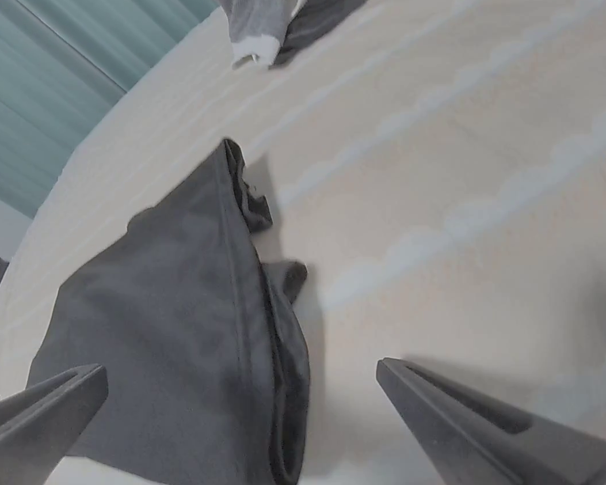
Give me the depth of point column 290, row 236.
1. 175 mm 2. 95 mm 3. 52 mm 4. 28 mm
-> 1
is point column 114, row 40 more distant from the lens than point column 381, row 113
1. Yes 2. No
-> 1
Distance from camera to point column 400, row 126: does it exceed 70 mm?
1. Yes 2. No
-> 1
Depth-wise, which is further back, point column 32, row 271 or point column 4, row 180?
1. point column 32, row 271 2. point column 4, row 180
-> 2
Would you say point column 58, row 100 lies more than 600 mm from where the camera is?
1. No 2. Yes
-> 2
